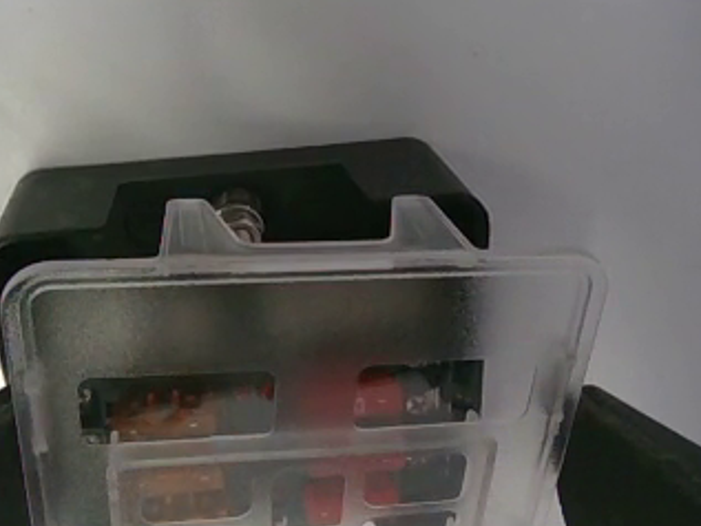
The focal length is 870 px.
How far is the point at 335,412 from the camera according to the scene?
0.121 meters

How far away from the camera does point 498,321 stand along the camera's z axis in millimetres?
121

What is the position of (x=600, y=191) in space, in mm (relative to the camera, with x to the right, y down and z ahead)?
(54, -15, 189)

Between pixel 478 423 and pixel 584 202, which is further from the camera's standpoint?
pixel 584 202

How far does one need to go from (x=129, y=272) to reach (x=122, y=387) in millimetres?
16

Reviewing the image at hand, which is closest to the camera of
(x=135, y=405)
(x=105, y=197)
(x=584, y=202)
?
(x=135, y=405)

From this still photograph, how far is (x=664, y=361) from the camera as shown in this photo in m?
0.213

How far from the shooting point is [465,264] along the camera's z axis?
0.117 meters

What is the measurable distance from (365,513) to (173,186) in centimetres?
6.7

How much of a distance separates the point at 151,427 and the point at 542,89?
0.347 ft

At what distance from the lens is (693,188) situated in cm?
19.3

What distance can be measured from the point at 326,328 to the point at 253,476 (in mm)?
25

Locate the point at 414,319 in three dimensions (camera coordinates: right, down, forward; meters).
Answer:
(0.009, 0.008, 0.118)

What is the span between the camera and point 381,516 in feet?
0.428

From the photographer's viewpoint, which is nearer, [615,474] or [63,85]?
[615,474]

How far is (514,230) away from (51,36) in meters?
0.101

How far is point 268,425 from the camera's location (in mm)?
120

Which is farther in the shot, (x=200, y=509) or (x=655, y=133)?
(x=655, y=133)

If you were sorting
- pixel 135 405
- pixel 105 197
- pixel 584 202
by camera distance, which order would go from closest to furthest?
pixel 135 405, pixel 105 197, pixel 584 202

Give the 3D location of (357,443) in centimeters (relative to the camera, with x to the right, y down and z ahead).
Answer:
(0.1, 2.6, 12.4)

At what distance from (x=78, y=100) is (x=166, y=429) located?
7.4 centimetres

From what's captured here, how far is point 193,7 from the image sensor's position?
0.158 m

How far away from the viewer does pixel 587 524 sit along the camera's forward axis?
0.129m
